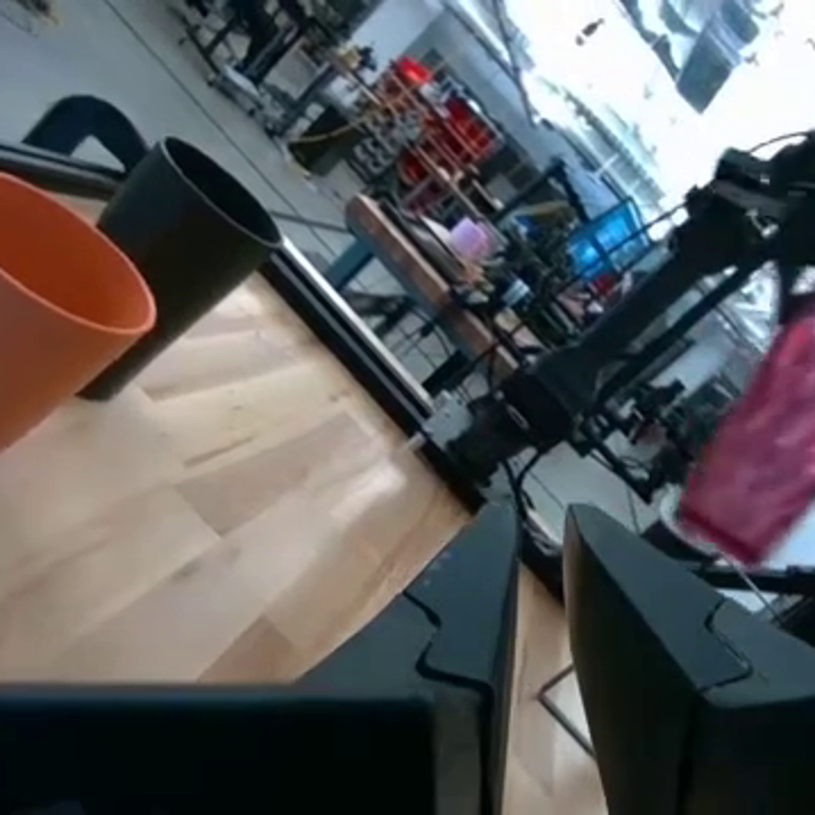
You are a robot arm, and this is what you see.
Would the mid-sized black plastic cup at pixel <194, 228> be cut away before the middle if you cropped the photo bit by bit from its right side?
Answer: no
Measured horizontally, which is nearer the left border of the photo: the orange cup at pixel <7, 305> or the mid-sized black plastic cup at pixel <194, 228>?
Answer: the orange cup
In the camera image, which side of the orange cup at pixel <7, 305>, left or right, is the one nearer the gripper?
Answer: right
